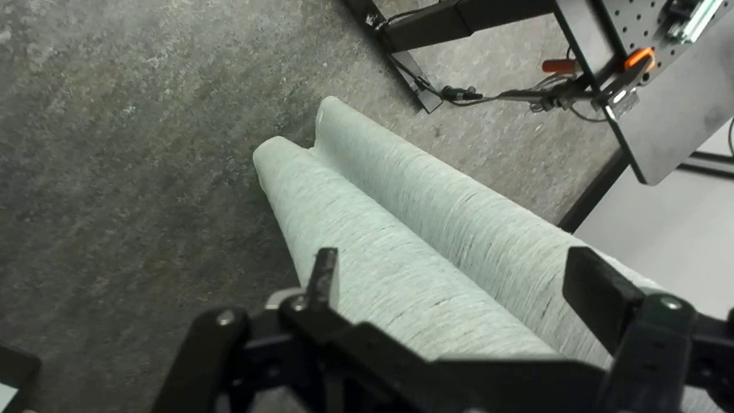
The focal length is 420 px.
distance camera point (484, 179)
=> 5.5 feet
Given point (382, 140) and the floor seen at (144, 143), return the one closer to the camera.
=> Point (382, 140)
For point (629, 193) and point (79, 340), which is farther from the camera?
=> Point (629, 193)
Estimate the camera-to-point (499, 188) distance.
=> 5.6 feet
